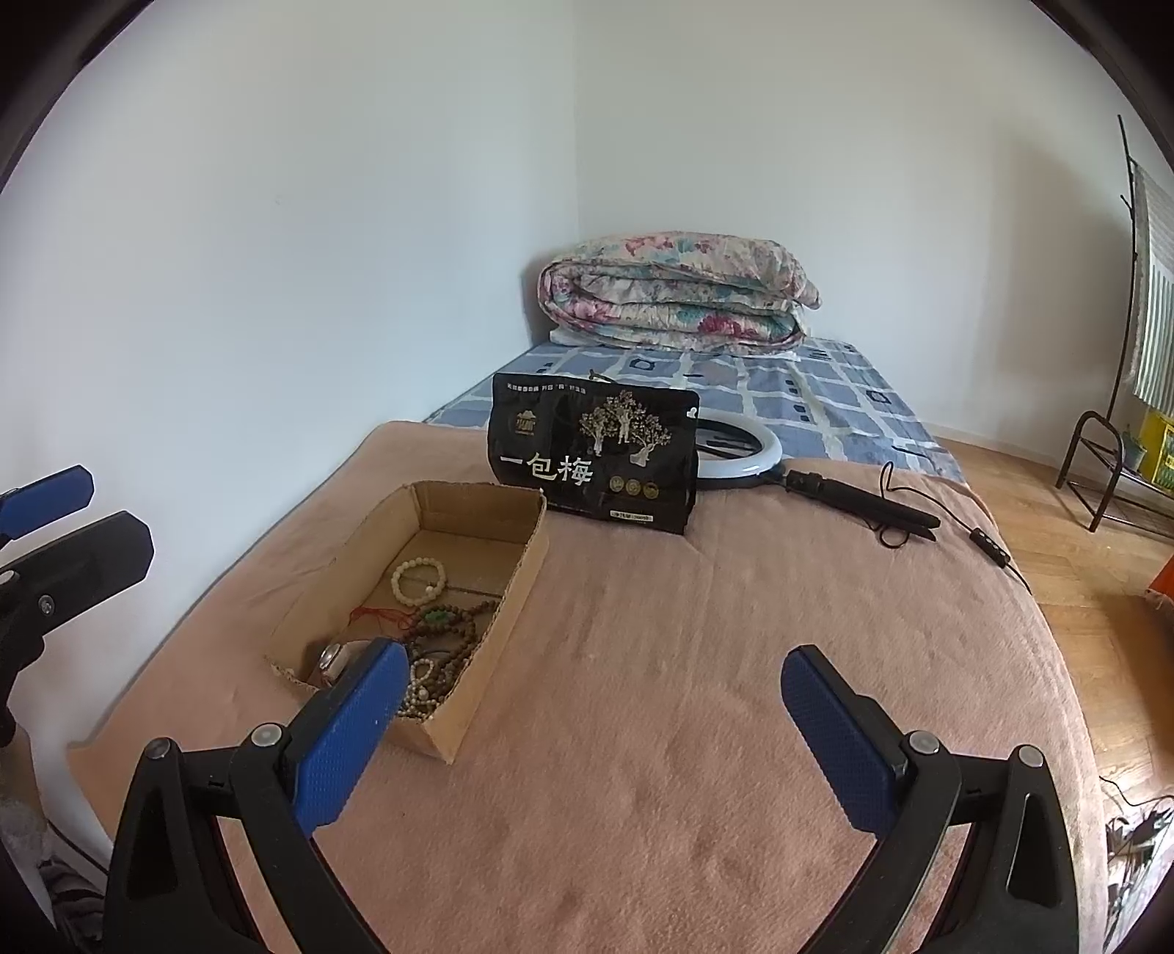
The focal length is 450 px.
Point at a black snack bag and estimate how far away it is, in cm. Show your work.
Position in the image: (609, 452)
Endpoints: (585, 515), (600, 381)
Apparent size = √((600 − 585)² + (515 − 381)²) = 135 px
True size ≈ 14.6 cm
Distance from the camera = focal length × true size ÷ apparent size = 450 × 14.6 ÷ 135 = 48.7 cm
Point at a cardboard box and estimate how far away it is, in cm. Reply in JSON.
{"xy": [486, 531], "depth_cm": 46.9}
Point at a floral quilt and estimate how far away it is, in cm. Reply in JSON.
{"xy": [666, 289], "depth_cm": 106.6}
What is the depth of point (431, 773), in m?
0.26
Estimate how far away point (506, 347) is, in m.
1.11
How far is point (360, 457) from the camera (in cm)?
64.0
